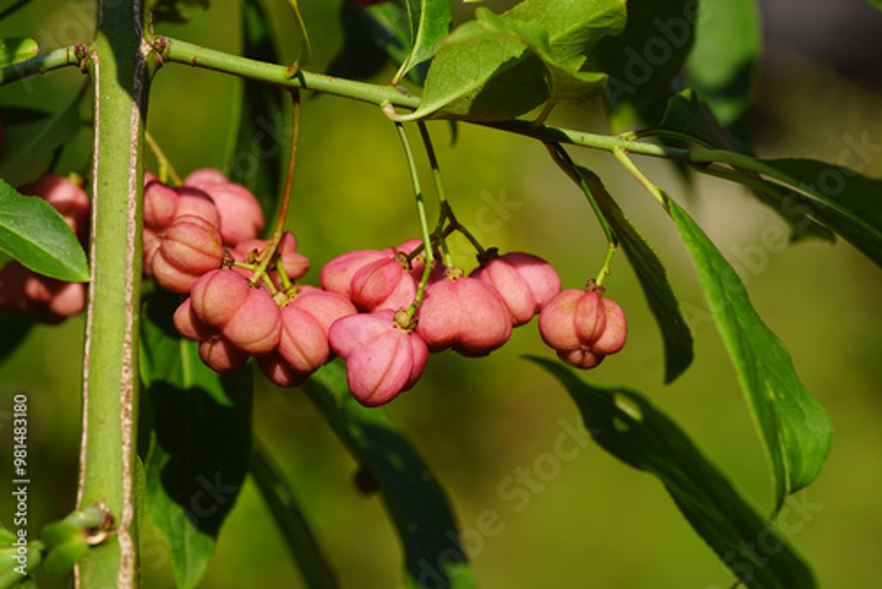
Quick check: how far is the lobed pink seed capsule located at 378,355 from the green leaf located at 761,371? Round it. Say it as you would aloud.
Five centimetres
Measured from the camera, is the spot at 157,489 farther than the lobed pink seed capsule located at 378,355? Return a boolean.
True
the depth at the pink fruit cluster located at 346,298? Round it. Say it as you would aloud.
Twenty-three centimetres
